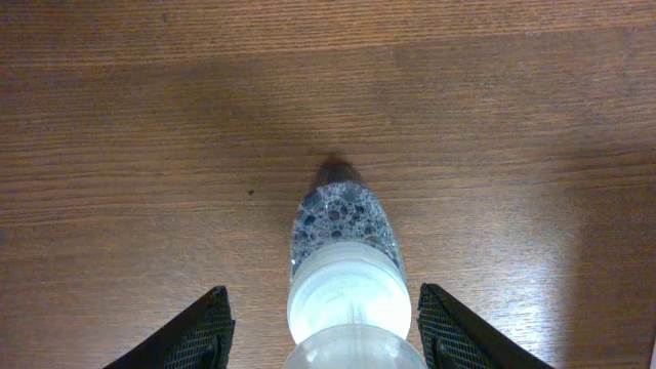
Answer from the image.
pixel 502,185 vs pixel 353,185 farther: pixel 502,185
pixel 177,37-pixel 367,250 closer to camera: pixel 367,250
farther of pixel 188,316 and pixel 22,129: pixel 22,129
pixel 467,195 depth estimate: 22.8 centimetres
